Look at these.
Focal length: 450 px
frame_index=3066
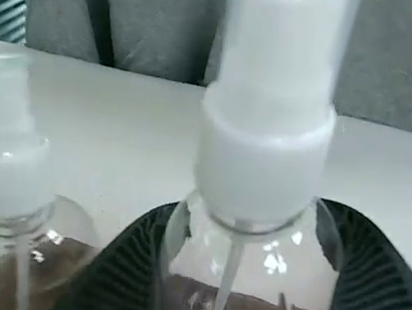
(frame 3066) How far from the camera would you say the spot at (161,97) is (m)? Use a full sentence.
Looking through the camera, the spot at (161,97) is about 0.405m away.
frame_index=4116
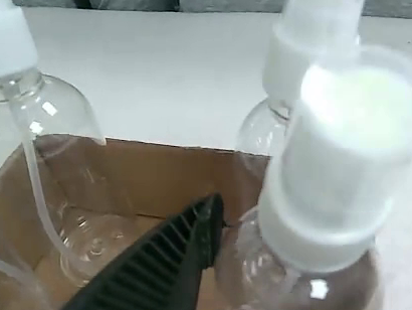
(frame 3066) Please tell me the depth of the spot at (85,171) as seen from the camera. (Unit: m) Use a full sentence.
By my estimate, the spot at (85,171) is 0.332m from the camera.
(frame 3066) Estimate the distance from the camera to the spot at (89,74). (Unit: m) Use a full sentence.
The depth of the spot at (89,74) is 0.425m.
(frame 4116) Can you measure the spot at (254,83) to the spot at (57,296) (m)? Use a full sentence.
Measured point to point, the spot at (254,83) and the spot at (57,296) are 0.206m apart.
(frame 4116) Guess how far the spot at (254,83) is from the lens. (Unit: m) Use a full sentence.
Looking through the camera, the spot at (254,83) is about 0.356m away.
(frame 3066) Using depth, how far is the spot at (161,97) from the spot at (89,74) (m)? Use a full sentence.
The Euclidean distance from the spot at (161,97) to the spot at (89,74) measures 0.074m.
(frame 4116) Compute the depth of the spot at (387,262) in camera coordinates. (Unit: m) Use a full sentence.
The z-distance from the camera to the spot at (387,262) is 0.235m.
